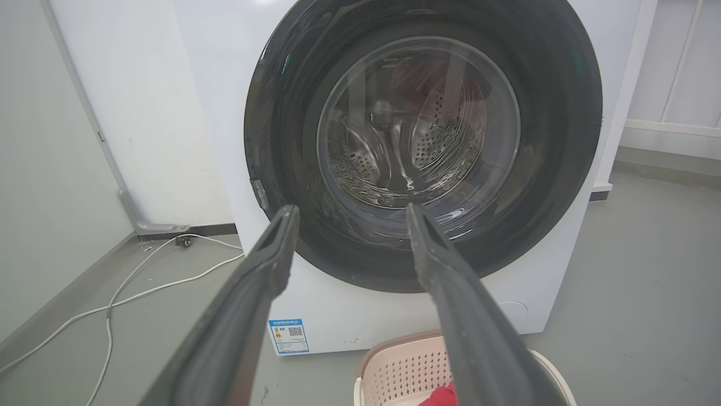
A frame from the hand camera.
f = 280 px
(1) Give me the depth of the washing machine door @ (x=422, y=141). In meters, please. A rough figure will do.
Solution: Roughly 0.46m from the viewpoint.
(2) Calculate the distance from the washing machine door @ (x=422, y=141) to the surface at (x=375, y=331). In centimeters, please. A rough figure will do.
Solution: Around 41cm, point to point.
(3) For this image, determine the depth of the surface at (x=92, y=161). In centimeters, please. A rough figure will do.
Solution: Roughly 95cm.
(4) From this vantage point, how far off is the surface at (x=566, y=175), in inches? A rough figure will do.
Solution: 16in or so.
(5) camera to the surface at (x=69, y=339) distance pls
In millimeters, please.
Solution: 740mm, roughly.
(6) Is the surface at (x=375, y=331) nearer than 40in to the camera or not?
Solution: yes
